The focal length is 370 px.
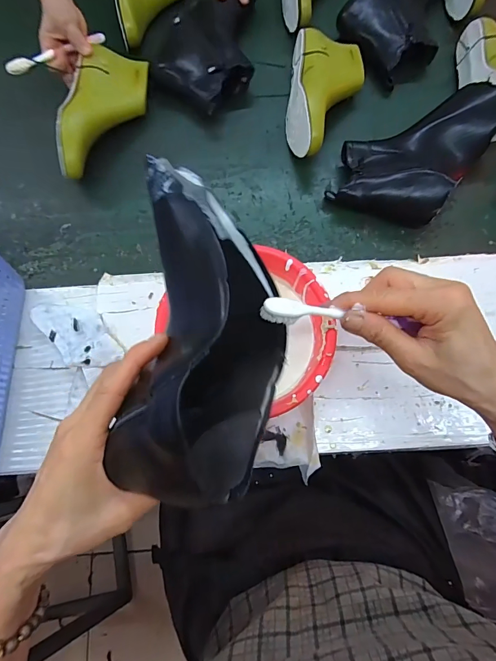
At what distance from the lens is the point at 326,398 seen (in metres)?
0.452

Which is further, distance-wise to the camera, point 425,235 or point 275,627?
point 425,235

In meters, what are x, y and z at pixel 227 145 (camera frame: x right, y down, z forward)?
(-0.034, -0.302, 0.597)

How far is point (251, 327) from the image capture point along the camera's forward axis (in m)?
0.293

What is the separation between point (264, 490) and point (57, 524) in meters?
0.317

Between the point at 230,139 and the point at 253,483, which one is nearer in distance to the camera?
the point at 253,483

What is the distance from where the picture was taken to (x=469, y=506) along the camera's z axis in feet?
1.619

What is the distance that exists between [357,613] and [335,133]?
62.4 cm

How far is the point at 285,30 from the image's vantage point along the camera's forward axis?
0.641 meters

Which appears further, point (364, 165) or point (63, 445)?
point (364, 165)

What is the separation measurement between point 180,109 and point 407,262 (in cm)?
44.2

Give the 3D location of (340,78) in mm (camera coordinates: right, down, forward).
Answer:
(139, -377, 548)

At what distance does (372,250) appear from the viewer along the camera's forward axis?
531 millimetres

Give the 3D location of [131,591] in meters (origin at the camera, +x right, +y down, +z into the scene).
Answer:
(-0.335, 0.753, 1.056)

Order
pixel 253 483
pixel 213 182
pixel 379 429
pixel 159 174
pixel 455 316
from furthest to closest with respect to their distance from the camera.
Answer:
1. pixel 213 182
2. pixel 253 483
3. pixel 379 429
4. pixel 455 316
5. pixel 159 174

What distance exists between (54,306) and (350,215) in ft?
1.424

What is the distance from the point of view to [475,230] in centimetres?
53.8

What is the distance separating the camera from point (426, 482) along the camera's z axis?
52.8 cm

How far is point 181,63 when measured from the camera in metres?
0.589

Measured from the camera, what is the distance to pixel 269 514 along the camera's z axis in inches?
18.26

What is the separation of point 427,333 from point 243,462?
16.3 cm

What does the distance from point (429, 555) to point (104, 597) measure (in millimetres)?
979

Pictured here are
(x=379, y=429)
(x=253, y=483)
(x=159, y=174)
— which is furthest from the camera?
(x=253, y=483)
